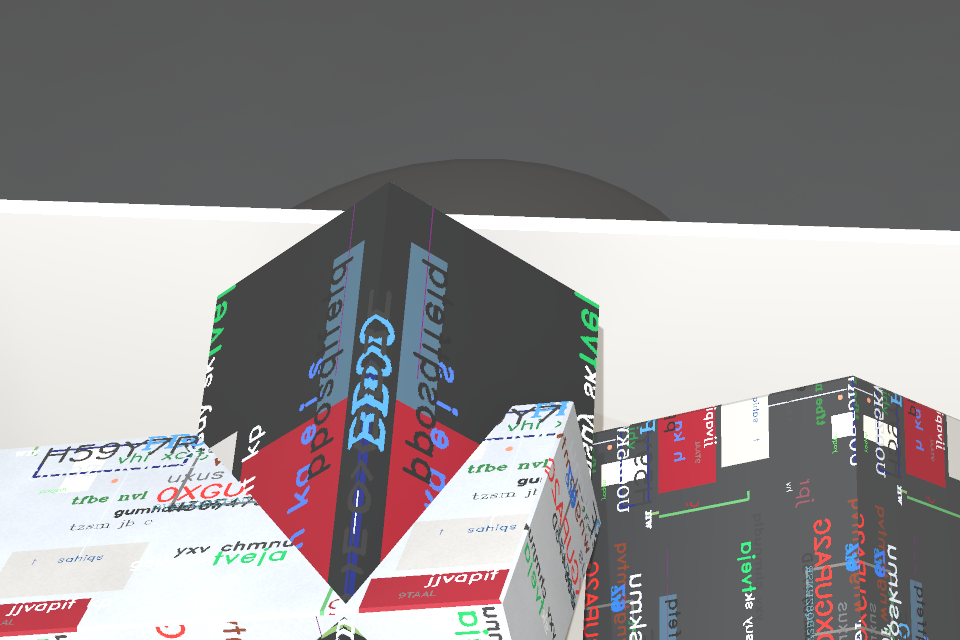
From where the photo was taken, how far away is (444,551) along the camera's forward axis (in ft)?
2.28

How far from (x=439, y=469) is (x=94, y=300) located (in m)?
0.17

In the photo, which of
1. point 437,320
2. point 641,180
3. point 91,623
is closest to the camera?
point 91,623

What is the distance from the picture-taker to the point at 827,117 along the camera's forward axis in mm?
1105

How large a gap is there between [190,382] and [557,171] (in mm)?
222

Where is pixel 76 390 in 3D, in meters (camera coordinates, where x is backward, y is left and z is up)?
(-0.889, 0.121, -0.021)

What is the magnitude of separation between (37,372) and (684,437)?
227 millimetres

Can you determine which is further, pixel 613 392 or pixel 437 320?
pixel 613 392

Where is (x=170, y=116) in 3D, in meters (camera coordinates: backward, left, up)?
(-1.135, 0.119, 0.078)

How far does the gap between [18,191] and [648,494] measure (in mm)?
423

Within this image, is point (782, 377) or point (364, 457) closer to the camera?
point (364, 457)

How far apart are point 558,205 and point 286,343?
0.31 metres

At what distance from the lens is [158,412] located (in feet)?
2.92

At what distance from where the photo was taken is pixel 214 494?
0.74 metres

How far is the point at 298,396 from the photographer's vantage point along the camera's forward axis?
74.4 cm

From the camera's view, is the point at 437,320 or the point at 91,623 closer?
the point at 91,623

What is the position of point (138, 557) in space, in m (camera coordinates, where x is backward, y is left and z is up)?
(-0.724, 0.084, -0.058)

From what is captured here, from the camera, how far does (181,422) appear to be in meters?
0.89

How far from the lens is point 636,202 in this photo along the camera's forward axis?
1.04m

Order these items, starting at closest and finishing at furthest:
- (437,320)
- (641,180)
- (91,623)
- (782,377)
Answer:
(91,623) → (437,320) → (782,377) → (641,180)

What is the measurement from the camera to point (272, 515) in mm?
728

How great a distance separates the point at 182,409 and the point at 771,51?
0.34 metres

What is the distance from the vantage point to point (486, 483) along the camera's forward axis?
720mm
